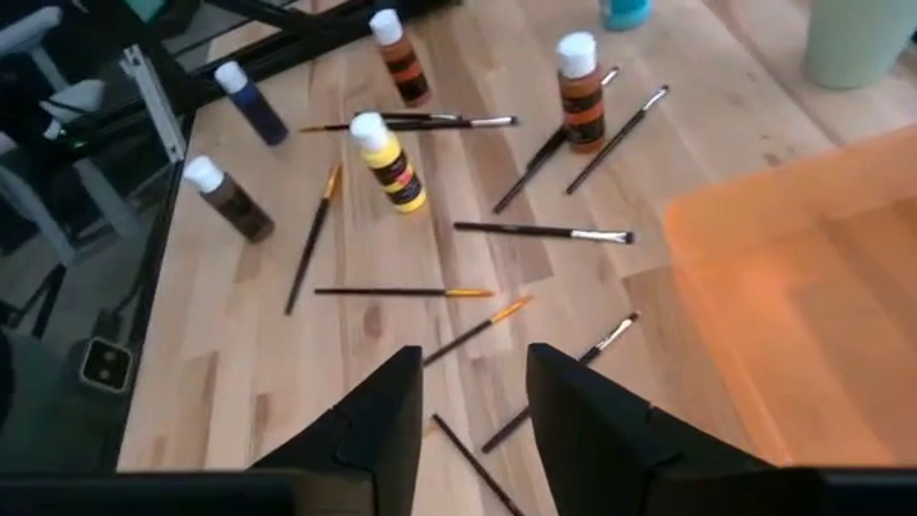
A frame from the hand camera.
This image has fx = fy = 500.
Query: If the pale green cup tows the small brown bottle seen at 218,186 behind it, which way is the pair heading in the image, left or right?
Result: right
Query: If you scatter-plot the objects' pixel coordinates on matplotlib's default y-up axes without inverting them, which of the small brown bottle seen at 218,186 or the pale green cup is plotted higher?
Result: the small brown bottle
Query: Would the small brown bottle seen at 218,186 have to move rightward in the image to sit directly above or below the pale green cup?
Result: yes
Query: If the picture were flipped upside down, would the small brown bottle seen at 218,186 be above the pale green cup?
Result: yes
